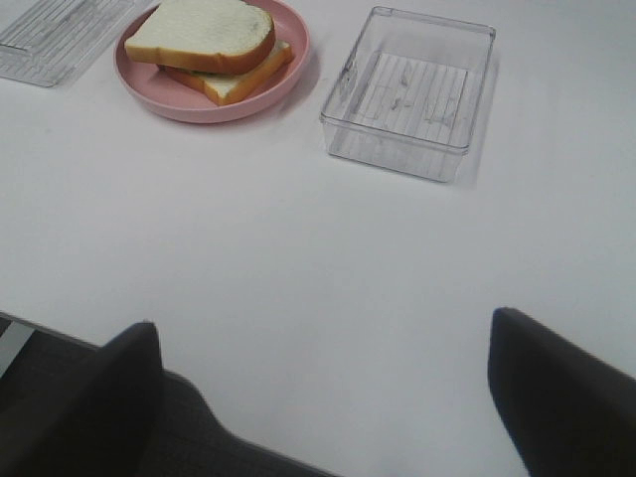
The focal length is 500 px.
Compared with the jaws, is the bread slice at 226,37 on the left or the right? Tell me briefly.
Left.
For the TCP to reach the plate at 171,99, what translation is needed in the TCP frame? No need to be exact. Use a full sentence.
The fingertips need to go 142 mm to the left, 5 mm up and 427 mm forward.
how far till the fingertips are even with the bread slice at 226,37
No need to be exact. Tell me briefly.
About 425 mm along the axis.
